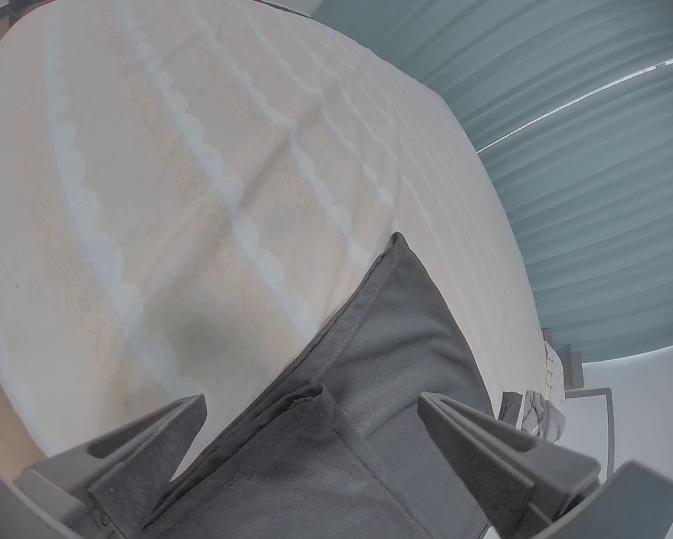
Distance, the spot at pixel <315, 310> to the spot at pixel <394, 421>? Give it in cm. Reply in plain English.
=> It comes to 11.3 cm.
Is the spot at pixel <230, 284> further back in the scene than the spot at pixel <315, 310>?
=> no
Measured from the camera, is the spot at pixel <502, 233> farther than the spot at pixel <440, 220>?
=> yes
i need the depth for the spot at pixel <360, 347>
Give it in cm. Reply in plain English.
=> The depth is 15.9 cm.
